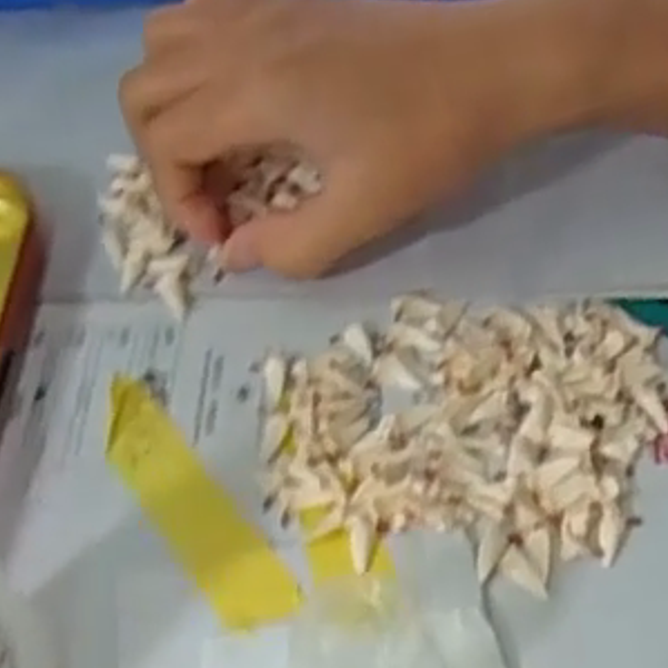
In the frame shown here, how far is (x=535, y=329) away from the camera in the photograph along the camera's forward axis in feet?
1.196

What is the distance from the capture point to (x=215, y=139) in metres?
0.356

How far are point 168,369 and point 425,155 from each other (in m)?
0.097

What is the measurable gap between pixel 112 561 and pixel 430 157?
0.449ft

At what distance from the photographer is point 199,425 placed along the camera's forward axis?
1.179ft

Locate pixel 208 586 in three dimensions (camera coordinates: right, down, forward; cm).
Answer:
(-3.0, 6.1, 31.7)

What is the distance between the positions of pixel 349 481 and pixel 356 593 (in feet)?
0.108

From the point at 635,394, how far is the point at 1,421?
0.579 feet

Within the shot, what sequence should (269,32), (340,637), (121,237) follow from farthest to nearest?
(121,237)
(269,32)
(340,637)

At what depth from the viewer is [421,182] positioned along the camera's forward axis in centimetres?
35.4

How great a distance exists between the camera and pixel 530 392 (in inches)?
13.74

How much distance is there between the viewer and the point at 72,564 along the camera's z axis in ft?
1.067

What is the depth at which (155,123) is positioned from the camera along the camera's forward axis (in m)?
0.363

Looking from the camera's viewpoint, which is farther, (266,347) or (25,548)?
(266,347)

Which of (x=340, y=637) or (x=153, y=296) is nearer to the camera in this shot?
(x=340, y=637)

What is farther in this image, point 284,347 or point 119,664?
point 284,347

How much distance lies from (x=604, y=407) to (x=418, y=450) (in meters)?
0.053

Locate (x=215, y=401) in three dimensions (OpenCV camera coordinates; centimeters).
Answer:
(-3.3, 1.9, 36.4)

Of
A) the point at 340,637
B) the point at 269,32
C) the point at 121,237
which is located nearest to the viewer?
the point at 340,637

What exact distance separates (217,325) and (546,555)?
12.1cm

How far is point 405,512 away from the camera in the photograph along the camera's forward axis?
32.8 cm

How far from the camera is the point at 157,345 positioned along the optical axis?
37.7cm

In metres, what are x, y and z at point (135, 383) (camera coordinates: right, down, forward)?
(-0.056, 0.014, 0.365)
